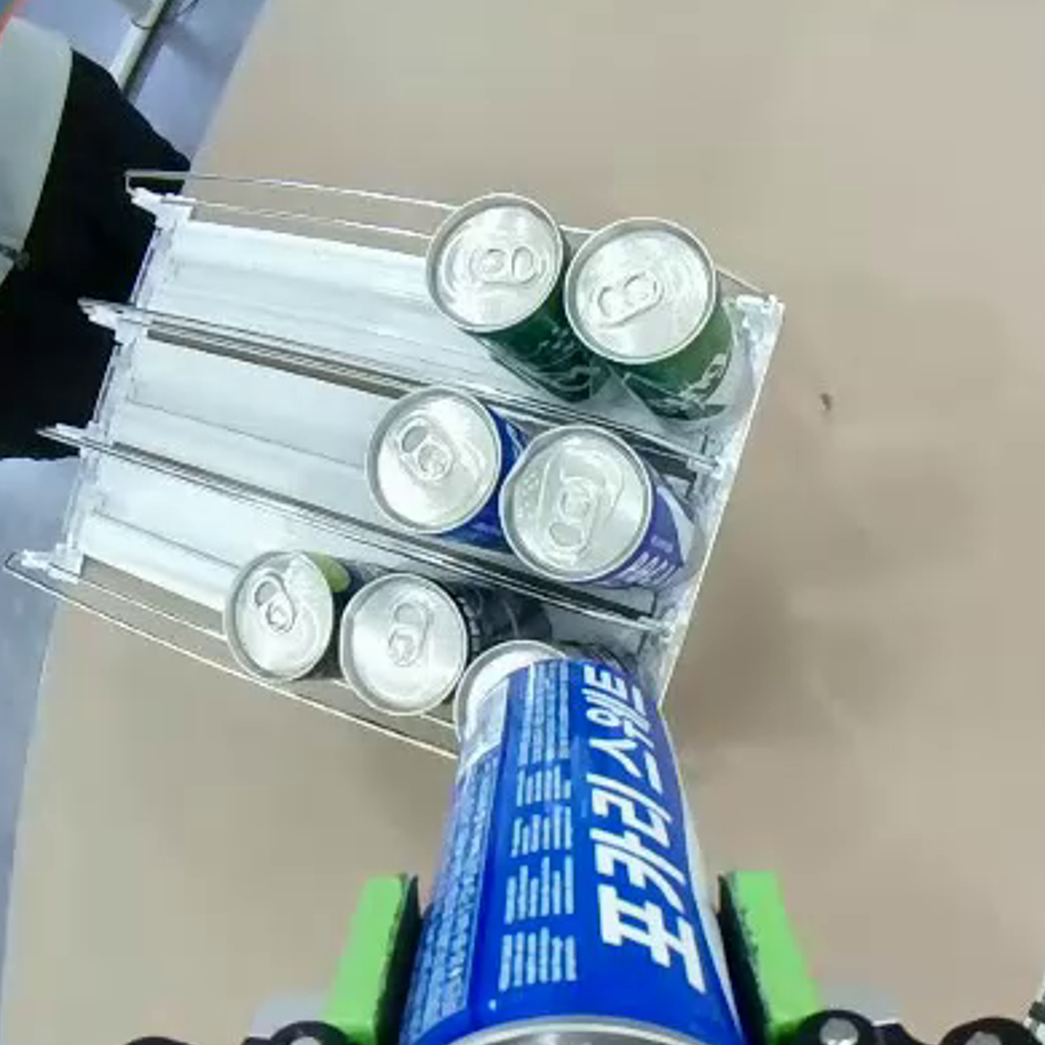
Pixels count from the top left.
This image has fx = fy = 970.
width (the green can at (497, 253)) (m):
0.041
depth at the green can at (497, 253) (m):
0.325
